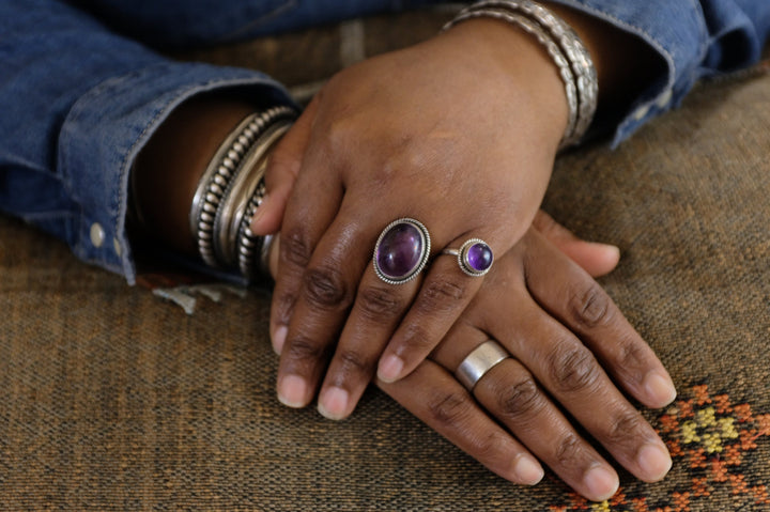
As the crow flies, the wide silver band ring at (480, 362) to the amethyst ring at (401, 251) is 5 cm.
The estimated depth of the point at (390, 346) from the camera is 41 cm.
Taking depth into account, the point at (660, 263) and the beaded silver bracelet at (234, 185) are 17 cm apart.
